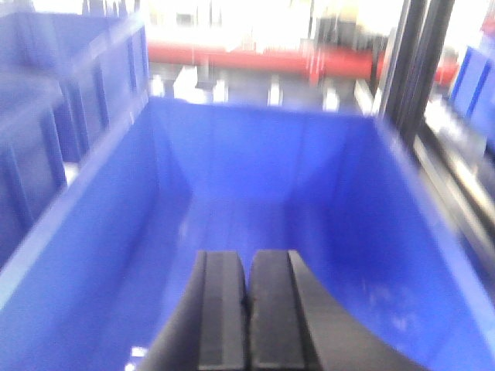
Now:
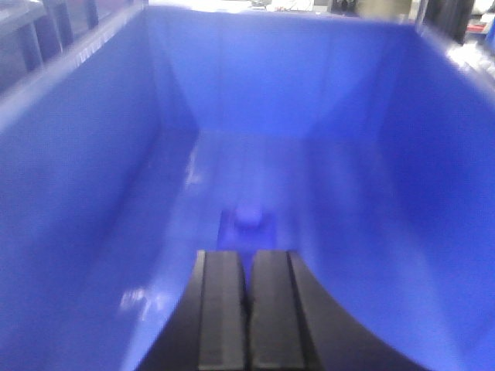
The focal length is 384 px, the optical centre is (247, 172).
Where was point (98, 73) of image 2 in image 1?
[115, 169]
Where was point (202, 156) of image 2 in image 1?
[194, 219]
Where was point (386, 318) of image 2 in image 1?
hidden
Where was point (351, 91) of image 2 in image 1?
[321, 166]
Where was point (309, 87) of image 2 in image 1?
[286, 162]
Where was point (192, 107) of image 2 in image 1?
[187, 174]
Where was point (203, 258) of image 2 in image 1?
on the gripper
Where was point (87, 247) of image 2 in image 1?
[101, 311]
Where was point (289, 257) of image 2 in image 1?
on the gripper
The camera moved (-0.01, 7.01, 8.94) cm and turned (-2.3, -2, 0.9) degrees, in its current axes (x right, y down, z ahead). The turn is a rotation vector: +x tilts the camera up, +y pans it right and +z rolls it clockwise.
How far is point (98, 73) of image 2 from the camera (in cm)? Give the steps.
In image 1: (115, 169)
Lens distortion: small
Without the rotation = (115, 169) rotated by (2.3, 2, -0.9) degrees = (130, 156)
Disparity in y = 156 - 73 = 83 px
Pixels from centre = 156 - 172 = -16 px
Depth = (focal length * move down - pixels from centre * move ahead) / disparity = (384 * 7.01 - (-16) * 8.94) / 83 = (2691.84 - (-143.04)) / 83 = 2834.88 / 83 = 34.2 cm
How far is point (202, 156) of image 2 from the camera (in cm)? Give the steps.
In image 1: (194, 219)
Lens distortion: small
Without the rotation = (194, 219) rotated by (2.3, 2, -0.9) degrees = (208, 204)
Disparity in y = 204 - 156 = 48 px
Pixels from centre = 204 - 172 = 32 px
Depth = (focal length * move down - pixels from centre * move ahead) / disparity = (384 * 7.01 - 32 * 8.94) / 48 = (2691.84 - 286.08) / 48 = 2405.76 / 48 = 50.1 cm
